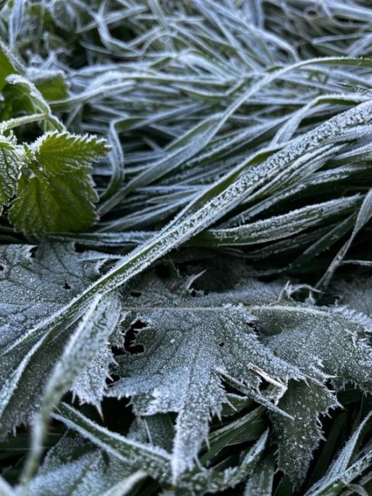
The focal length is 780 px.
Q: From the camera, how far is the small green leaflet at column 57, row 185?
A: 0.304 m.
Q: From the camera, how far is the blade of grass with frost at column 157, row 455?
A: 0.236 m.
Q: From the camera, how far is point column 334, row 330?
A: 0.276 m.
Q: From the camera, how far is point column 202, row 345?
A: 0.274 m.
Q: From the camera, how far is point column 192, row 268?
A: 0.316 m.
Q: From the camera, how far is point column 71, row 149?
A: 0.291 m.
